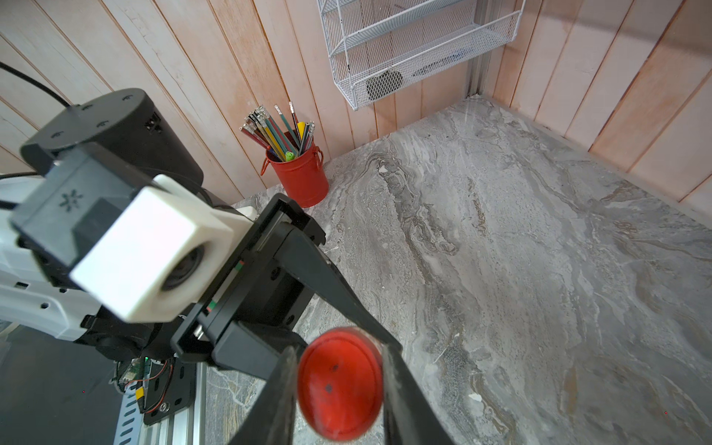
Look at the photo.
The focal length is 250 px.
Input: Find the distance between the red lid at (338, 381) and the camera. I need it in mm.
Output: 86 mm
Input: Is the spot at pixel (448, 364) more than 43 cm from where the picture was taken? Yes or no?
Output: no
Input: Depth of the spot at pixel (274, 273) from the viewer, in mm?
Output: 146 mm
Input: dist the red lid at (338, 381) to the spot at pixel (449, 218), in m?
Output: 0.393 m
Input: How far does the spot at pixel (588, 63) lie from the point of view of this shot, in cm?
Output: 41.3 cm
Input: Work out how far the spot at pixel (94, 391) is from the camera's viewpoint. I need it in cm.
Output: 39.6 cm
